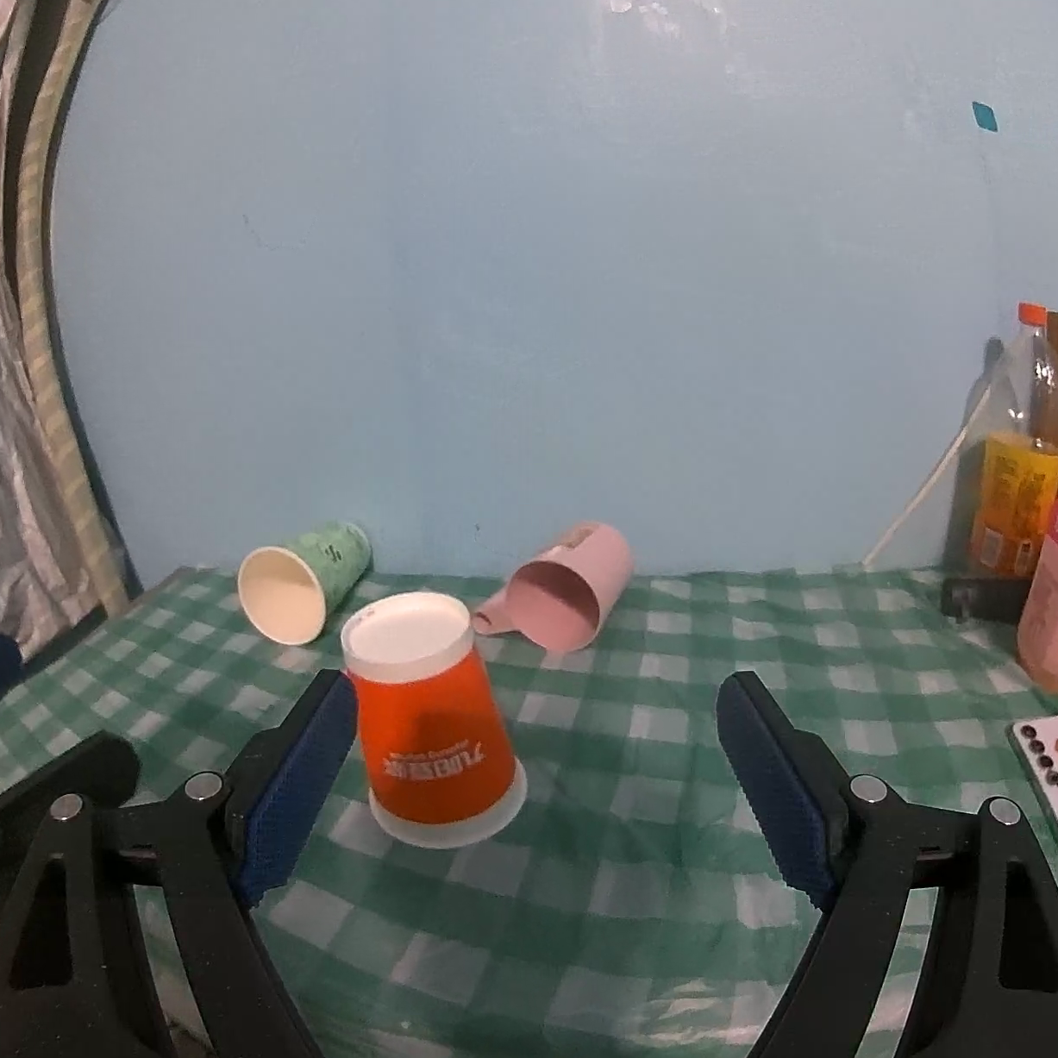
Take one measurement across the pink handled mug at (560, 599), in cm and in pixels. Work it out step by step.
Real span: about 11.1 cm
Edge pixels: (522, 637), (623, 538)
Span in the image = sqrt((623 - 522)^2 + (637 - 538)^2) = 141 px
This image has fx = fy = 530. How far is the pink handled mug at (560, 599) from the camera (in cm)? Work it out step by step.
Depth = focal length * real span / span in the image = 530 * 11.1 / 141 = 41.7 cm
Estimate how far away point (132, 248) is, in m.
0.429
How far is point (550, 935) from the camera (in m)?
0.184
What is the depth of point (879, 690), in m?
0.301
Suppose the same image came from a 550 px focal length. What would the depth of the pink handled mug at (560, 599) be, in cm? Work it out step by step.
Depth = focal length * real span / span in the image = 550 * 11.1 / 141 = 43.3 cm
